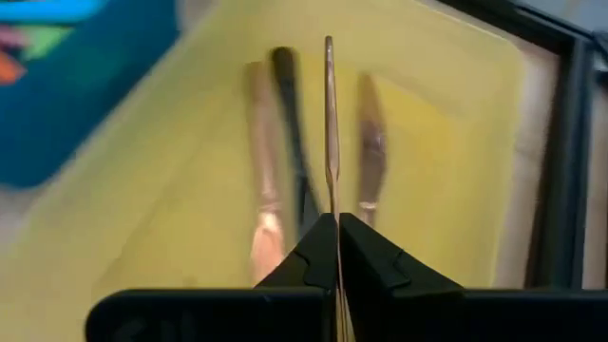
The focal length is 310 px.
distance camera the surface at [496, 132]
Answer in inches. 10.2 in
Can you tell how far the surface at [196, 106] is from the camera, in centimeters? 22.9 cm
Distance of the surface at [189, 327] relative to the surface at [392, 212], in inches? 7.8 in
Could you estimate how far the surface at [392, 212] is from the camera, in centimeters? 21.9 cm
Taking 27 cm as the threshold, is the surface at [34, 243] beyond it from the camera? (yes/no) no
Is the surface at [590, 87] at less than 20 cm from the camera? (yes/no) no
